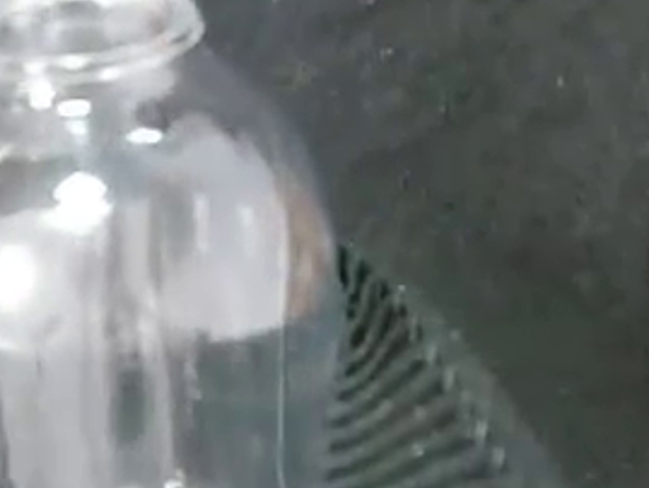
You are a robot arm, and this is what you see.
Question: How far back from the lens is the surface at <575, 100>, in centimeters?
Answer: 18.0 centimeters

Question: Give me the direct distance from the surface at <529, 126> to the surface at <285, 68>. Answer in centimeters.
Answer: 4.0 centimeters

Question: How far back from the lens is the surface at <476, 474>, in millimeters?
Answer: 95 millimeters

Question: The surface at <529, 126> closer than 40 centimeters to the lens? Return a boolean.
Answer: true

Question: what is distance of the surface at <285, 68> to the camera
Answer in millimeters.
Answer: 173 millimeters

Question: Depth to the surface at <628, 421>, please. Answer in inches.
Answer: 7.3 inches

